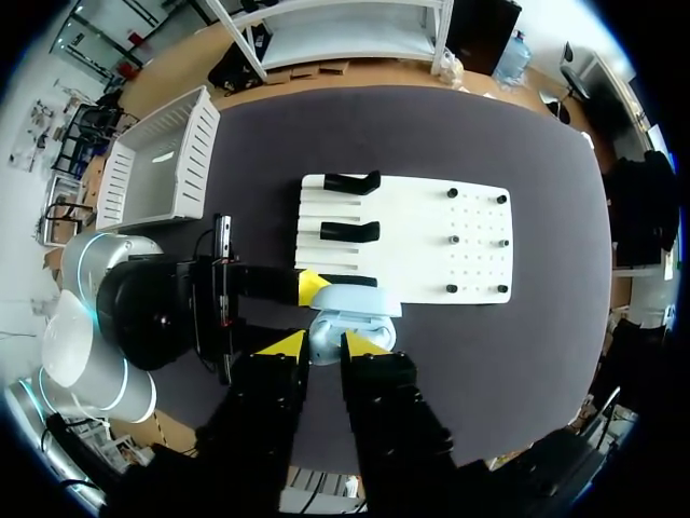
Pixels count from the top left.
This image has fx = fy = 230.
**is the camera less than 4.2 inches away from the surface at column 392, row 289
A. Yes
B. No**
B

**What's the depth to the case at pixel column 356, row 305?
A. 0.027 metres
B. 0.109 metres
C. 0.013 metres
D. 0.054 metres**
B

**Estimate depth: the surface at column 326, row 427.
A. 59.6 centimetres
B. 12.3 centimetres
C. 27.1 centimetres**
C

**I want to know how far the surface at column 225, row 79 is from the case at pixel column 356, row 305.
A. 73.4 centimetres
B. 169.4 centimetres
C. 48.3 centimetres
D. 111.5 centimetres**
B

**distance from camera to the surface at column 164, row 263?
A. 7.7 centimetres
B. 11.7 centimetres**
B

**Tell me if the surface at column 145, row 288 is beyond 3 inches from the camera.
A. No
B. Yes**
B

